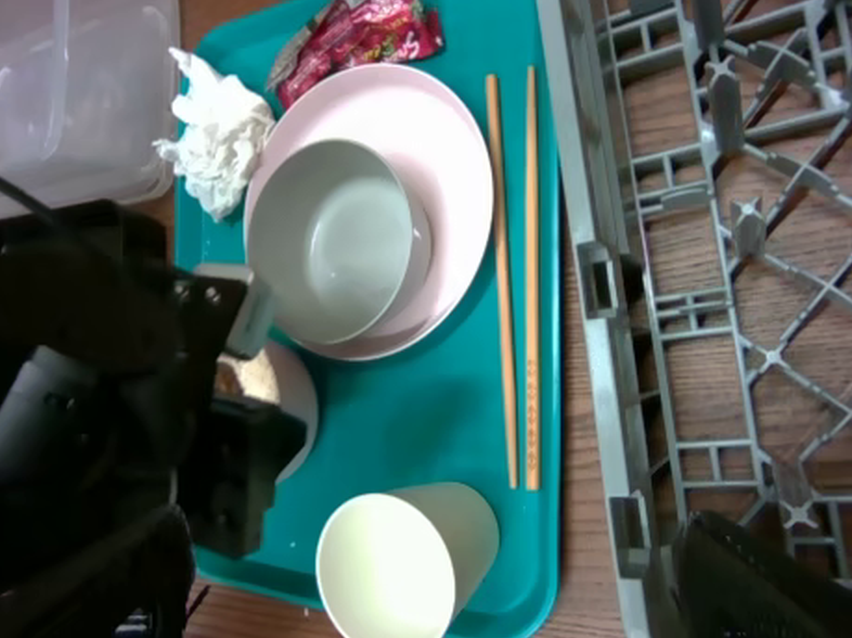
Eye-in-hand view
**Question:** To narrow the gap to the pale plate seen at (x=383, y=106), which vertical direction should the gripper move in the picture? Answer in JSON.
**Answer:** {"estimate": "up"}

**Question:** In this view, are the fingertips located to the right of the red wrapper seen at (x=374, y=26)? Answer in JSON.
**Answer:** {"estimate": true}

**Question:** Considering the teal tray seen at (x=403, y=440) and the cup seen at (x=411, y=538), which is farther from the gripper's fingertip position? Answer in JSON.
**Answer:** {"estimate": "teal tray"}

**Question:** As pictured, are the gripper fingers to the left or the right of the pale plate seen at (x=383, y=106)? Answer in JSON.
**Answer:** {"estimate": "right"}

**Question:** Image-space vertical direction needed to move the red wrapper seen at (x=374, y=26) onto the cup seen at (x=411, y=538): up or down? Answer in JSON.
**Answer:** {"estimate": "down"}

